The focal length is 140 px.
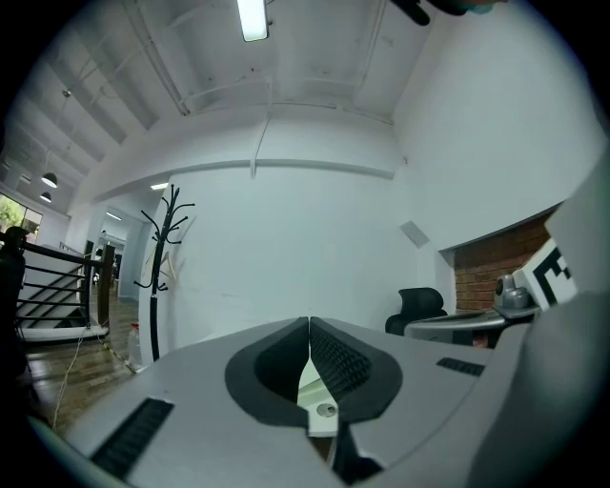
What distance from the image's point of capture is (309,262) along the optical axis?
0.957 m

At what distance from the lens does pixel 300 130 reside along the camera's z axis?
4.022ft

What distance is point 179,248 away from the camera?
0.964 meters

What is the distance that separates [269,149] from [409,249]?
146.3 centimetres

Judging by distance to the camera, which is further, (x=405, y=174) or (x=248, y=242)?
(x=405, y=174)

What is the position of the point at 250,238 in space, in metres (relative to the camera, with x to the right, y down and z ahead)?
(-0.408, -0.043, 0.992)

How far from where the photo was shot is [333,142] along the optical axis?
1183mm

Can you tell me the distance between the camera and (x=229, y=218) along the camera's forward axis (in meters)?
1.030

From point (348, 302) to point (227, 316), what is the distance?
823 millimetres

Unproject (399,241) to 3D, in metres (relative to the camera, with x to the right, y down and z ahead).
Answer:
(0.718, -0.025, 1.008)

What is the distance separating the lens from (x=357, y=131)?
4.093 feet

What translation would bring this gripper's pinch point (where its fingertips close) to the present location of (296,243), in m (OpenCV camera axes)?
(-0.079, -0.062, 0.879)

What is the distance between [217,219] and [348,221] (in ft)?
3.317

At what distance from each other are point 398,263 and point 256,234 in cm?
106.3

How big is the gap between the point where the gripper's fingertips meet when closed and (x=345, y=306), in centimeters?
88.8

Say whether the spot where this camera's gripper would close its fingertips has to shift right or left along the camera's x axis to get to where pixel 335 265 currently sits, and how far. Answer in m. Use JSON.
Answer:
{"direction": "right", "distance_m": 0.179}

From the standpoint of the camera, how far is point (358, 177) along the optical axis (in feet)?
3.754

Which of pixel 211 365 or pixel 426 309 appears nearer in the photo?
pixel 211 365

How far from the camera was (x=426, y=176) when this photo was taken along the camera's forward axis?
2.992 ft

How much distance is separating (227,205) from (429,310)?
5.276 ft

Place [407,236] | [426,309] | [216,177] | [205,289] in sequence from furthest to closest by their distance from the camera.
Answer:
[216,177]
[407,236]
[205,289]
[426,309]

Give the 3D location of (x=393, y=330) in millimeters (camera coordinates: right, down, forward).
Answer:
(476, 474, 662)

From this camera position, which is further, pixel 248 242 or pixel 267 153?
pixel 267 153

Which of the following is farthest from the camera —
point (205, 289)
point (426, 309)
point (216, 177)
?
point (216, 177)

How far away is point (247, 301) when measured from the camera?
88.3cm

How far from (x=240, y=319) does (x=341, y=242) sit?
87.0 cm

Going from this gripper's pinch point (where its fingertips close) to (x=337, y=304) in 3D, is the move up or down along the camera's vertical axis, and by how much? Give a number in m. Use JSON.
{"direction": "down", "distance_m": 0.337}
